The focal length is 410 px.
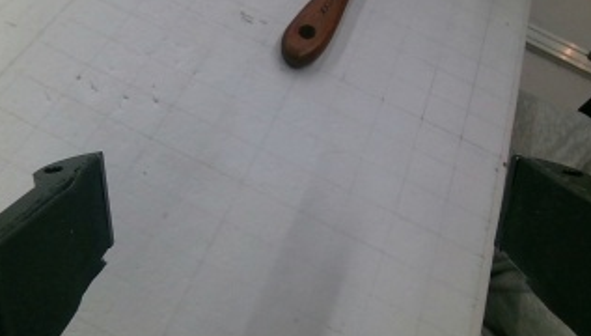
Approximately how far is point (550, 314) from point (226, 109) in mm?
259

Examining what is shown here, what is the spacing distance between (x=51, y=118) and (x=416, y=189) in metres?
0.18

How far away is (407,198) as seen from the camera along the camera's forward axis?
20.3 cm

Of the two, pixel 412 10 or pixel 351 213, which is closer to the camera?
pixel 351 213

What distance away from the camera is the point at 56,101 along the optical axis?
180 millimetres

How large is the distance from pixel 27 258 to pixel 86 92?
14.6 centimetres

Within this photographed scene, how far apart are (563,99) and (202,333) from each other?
109.6cm

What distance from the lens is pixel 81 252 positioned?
80mm

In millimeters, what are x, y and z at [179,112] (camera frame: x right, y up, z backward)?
(-56, 27, -193)

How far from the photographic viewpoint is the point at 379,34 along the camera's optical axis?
9.55 inches

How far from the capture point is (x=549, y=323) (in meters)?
0.29

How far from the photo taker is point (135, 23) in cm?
20.6

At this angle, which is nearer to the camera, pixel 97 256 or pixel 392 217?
pixel 97 256

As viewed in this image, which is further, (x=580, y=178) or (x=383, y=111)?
(x=383, y=111)

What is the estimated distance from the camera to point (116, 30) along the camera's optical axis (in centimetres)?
20.2

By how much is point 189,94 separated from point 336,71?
82mm

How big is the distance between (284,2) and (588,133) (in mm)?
284

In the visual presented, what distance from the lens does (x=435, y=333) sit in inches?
7.14

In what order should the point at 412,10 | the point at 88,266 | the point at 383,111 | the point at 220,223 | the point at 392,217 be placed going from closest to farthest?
the point at 88,266 → the point at 220,223 → the point at 392,217 → the point at 383,111 → the point at 412,10

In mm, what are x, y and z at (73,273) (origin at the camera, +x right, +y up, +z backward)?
(-43, -20, -76)

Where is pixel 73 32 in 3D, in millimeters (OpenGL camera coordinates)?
(-114, 69, -196)

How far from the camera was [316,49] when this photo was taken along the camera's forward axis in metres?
0.21

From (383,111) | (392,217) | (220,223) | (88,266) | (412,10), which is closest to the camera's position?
(88,266)
